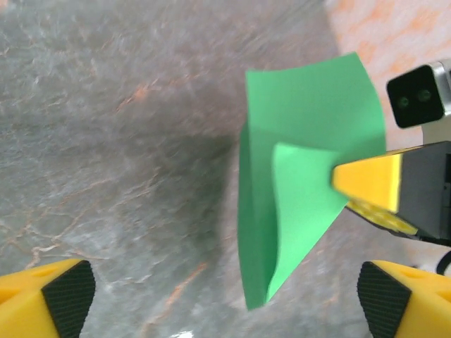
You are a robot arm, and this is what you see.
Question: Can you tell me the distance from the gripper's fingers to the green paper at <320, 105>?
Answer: roughly 148 millimeters

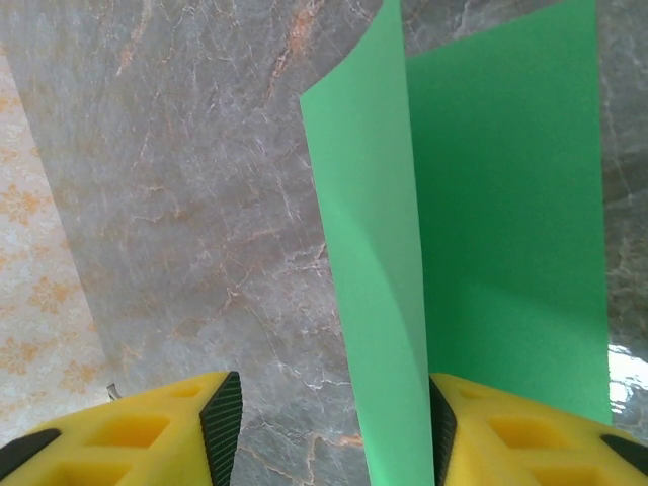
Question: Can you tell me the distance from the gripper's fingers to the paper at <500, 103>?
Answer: roughly 82 millimeters

